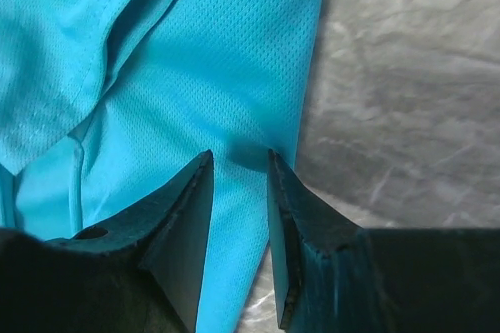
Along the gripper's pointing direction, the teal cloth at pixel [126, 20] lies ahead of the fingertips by 4 cm.
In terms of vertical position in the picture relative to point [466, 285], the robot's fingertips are further up.
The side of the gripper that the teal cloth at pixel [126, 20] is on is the left.
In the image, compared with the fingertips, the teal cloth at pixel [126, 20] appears higher.
